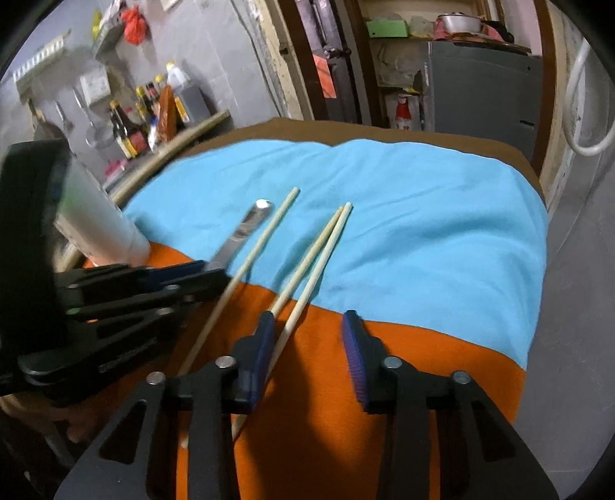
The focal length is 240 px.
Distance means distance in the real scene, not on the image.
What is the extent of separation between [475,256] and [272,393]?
138 millimetres

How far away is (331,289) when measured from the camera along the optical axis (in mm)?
135

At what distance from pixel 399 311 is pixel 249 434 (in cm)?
10.2

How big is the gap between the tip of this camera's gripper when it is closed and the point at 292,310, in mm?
11

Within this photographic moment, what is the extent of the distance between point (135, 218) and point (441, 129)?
0.950 meters

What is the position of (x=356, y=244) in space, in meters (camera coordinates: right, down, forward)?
(0.032, -0.008, 0.145)

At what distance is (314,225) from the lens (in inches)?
6.27

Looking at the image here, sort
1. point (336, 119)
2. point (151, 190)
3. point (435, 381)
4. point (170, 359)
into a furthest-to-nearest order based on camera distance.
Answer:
point (336, 119) > point (151, 190) > point (170, 359) > point (435, 381)

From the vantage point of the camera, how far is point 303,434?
90 mm

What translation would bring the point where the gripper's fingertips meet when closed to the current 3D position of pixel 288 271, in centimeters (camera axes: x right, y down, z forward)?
(-1.1, -2.7, 1.8)

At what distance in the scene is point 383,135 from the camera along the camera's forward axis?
205 mm

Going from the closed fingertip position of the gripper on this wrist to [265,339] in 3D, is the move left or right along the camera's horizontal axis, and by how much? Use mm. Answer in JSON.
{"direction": "left", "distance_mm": 18}

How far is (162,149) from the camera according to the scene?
1.861 feet

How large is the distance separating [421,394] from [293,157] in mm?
211

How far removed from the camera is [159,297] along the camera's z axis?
107mm

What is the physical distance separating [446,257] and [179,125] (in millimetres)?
836

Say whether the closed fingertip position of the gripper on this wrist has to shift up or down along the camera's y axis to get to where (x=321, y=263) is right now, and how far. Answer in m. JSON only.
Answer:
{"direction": "up", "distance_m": 0.032}

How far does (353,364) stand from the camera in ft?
0.288

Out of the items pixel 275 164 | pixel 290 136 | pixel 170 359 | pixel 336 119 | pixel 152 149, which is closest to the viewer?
pixel 170 359

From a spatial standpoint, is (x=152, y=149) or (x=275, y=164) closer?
(x=275, y=164)

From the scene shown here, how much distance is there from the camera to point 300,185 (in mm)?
190

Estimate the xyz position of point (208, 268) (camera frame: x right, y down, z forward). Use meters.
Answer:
(-0.072, 0.008, 0.166)

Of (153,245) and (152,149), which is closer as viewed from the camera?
(153,245)

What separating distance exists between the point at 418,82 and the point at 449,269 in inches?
56.45

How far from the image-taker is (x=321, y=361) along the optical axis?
112 mm

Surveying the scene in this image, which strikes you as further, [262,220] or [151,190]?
[151,190]

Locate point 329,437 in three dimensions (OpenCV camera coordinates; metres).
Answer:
(0.011, 0.084, 0.086)
